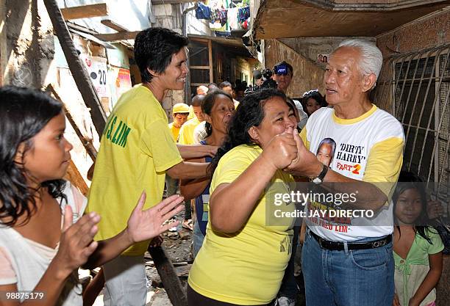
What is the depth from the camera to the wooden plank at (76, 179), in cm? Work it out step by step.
Opposite edges: (68, 165), (87, 195)
Physical span across the view: about 36.8 cm
Apparent span = sqrt((87 - 68)^2 + (195 - 165)^2) = 36 px
Focal length: about 350 px
Depth = focal length * physical span / apparent span = 350 * 36.8 / 36 = 357.8 cm
